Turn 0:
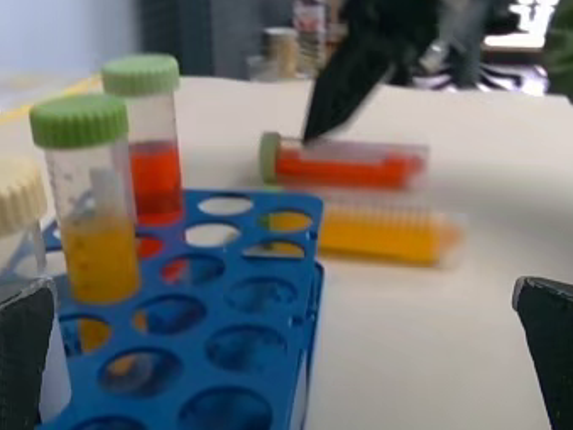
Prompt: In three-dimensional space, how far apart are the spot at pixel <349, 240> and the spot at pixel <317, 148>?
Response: Approx. 120 mm

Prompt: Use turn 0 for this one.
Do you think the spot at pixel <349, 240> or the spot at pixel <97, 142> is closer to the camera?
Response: The spot at pixel <97, 142>

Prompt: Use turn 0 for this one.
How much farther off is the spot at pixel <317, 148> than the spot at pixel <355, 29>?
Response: Approx. 74 mm

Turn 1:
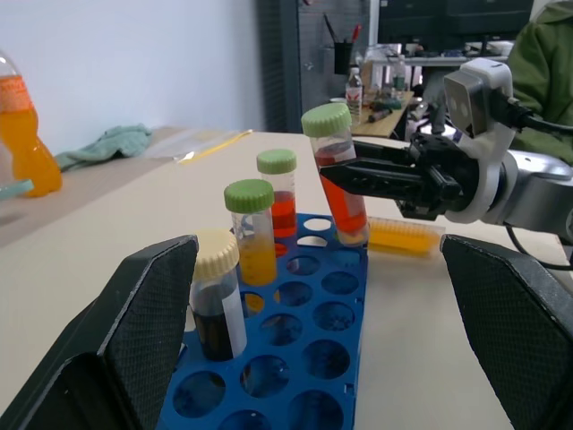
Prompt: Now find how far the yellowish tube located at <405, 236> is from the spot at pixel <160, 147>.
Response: Approx. 571 mm

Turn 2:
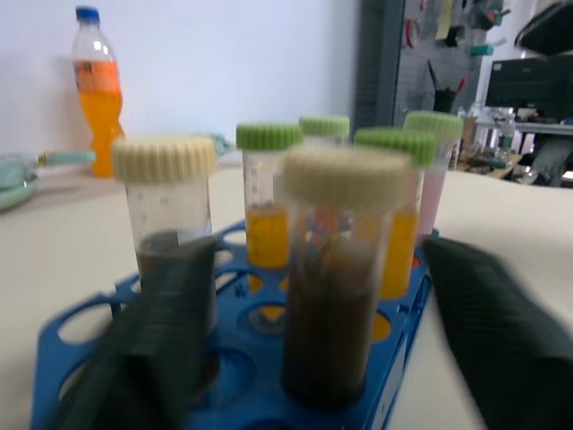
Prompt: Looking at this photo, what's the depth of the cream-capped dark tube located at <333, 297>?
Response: Approx. 94 mm

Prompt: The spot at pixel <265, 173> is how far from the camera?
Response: Approx. 174 mm

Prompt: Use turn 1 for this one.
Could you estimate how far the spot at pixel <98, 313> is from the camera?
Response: Approx. 63 mm

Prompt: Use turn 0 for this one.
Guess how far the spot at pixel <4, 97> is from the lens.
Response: Approx. 711 mm

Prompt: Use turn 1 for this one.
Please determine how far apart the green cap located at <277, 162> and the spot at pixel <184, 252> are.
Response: Approx. 202 mm

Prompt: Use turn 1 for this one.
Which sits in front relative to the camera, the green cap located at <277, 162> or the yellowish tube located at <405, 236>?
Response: The green cap

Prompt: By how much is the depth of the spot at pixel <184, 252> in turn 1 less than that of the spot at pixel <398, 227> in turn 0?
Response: 270 mm

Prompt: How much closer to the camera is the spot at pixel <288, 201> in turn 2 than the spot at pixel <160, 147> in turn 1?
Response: 652 mm

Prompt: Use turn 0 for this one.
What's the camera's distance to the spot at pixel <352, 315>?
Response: Approx. 320 mm

